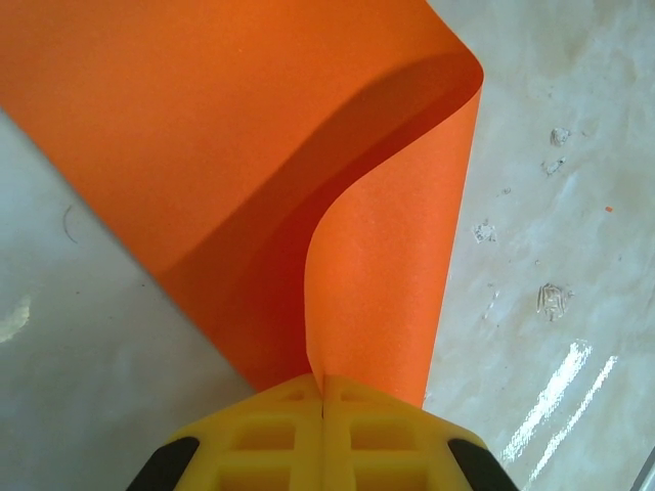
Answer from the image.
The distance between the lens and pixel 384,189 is 101 mm.
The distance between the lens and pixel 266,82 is 93 mm.
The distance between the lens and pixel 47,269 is 78 mm.
